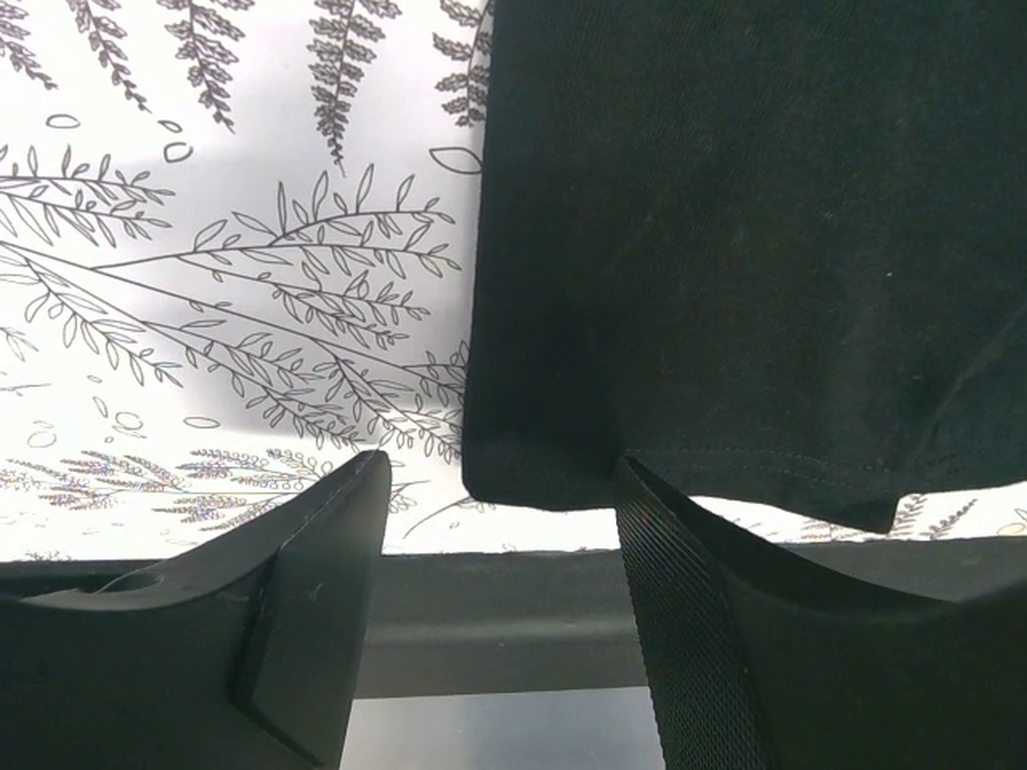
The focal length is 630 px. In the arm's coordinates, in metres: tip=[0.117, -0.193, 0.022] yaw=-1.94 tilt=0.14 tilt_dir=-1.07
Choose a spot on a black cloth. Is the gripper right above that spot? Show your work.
Black cloth: at (750, 287)
Spot straight below the gripper: (492, 438)
Gap right in the picture ~ 0.053 m
Gap up in the picture ~ 0.043 m
Picture right, in the arm's axes = (cos(yaw), sin(yaw)) = (cos(-1.94), sin(-1.94)) = (-0.361, -0.933)
Picture up, in the arm's axes = (-sin(yaw), cos(yaw)) = (0.933, -0.361)
Move = gap right * picture right + gap up * picture up = 0.053 * (-0.361, -0.933) + 0.043 * (0.933, -0.361) = (0.021, -0.065) m
Target = tip + move = (0.117, -0.193) + (0.021, -0.065) = (0.138, -0.258) m
Distance to move = sqrt(0.021**2 + (-0.065)**2) = 0.068 m
Lined up (within 0.02 m)? 0.068 >= 0.02, so no
